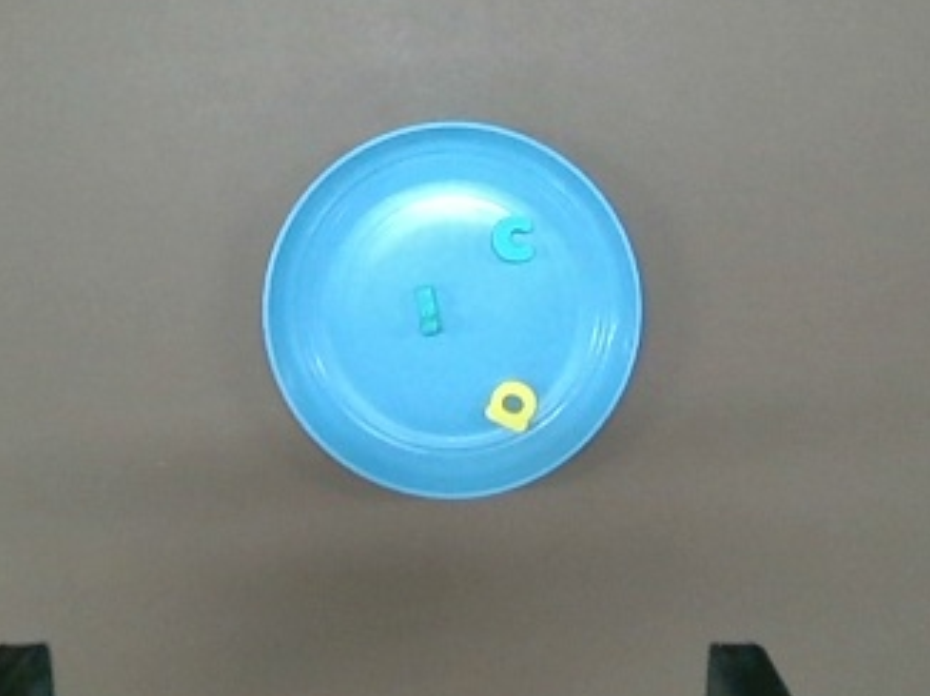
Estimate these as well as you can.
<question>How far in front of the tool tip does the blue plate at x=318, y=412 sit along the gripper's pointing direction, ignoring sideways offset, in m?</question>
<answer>About 0.418 metres along the axis.</answer>
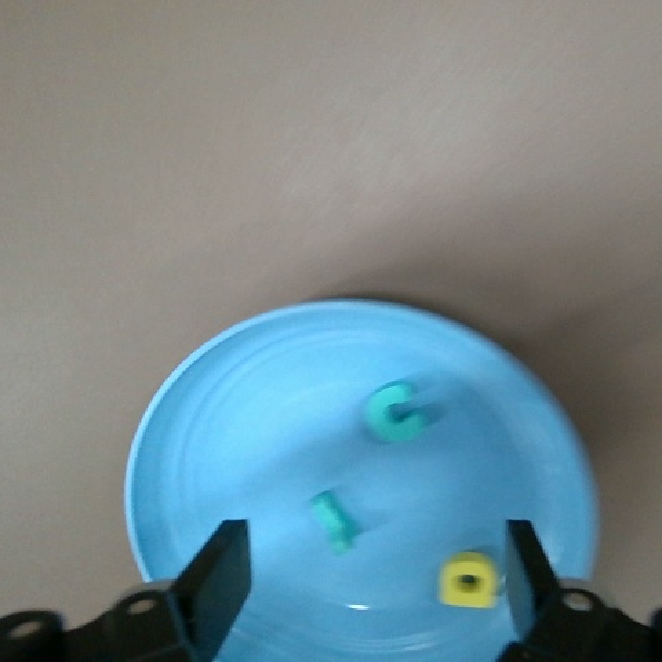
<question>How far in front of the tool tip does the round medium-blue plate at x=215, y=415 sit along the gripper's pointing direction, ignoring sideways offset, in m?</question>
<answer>About 0.073 metres along the axis.</answer>
